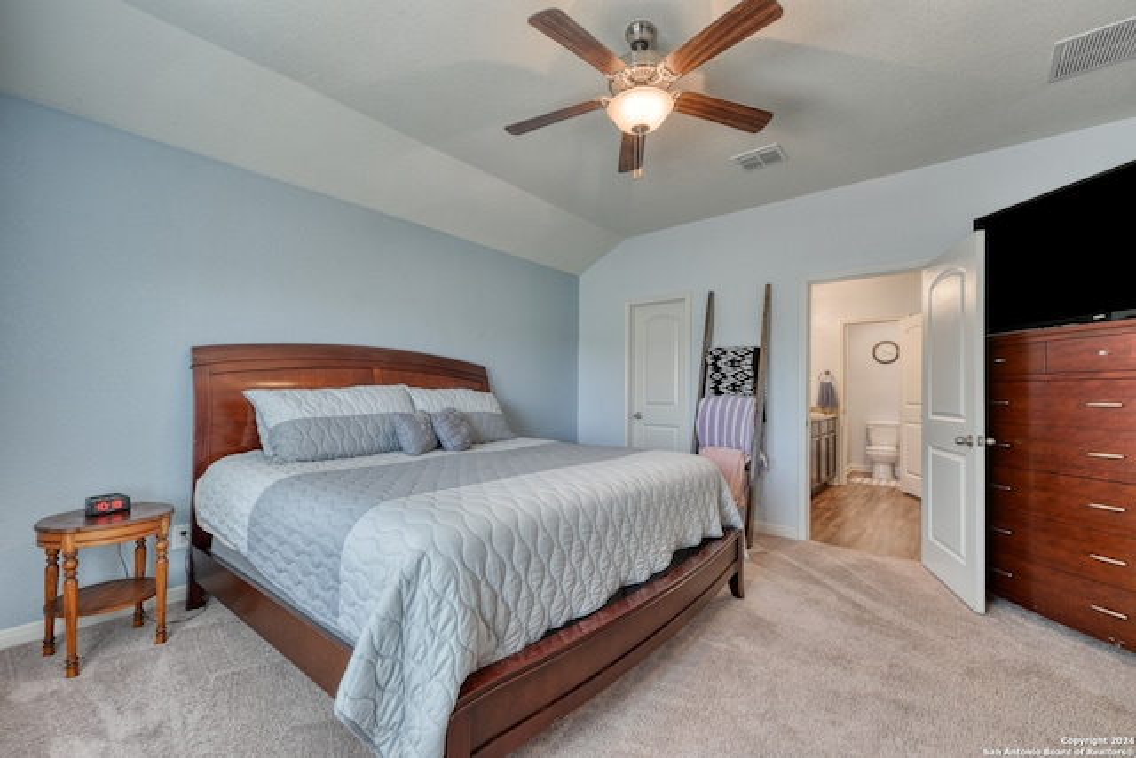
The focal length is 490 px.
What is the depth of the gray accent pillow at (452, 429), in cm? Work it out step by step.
Edges: (443, 408), (463, 451)
Actual span ≈ 28.4 cm
Span in the image = sqrt((463 - 443)^2 + (451 - 408)^2) = 47 px
Distance = focal length * actual span / span in the image = 490 * 28.4 / 47 = 296.1 cm
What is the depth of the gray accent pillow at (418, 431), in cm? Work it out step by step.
Edges: (394, 433), (435, 434)
Actual span ≈ 22.8 cm
Span in the image = sqrt((435 - 394)^2 + (434 - 433)^2) = 41 px
Distance = focal length * actual span / span in the image = 490 * 22.8 / 41 = 272.5 cm
